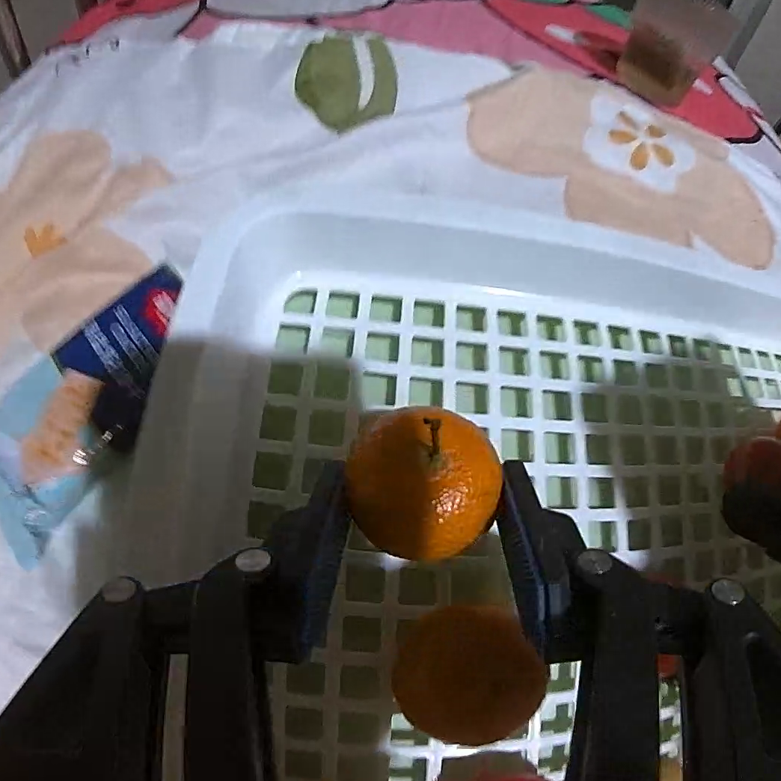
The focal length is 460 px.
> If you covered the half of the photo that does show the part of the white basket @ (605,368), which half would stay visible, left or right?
left
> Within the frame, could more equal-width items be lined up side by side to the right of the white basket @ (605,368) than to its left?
no
